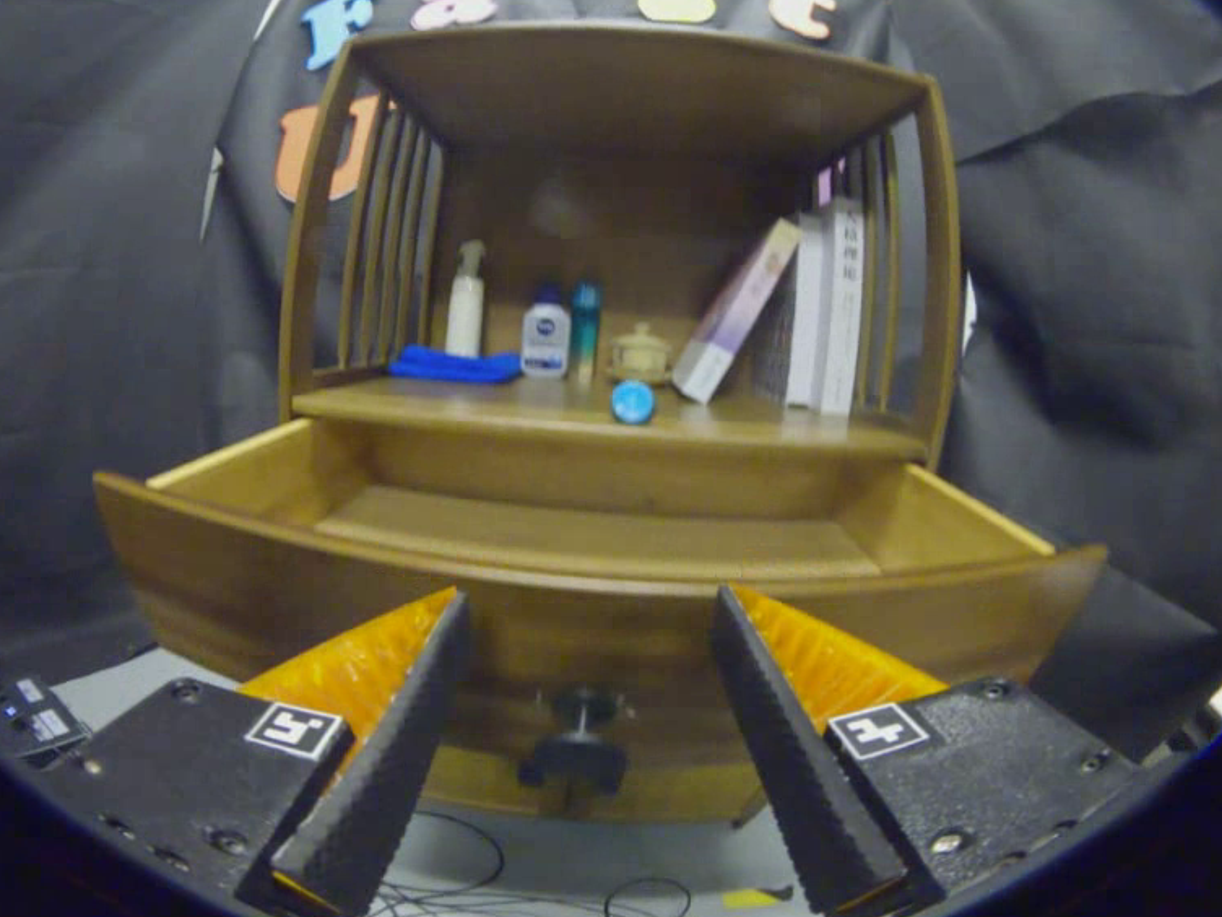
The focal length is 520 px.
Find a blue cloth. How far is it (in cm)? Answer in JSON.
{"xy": [424, 363], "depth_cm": 57.3}
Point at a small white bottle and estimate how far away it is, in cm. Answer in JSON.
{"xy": [546, 322], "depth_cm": 66.4}
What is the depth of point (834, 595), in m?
0.143
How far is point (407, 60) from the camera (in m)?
0.384
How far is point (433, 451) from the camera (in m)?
0.469
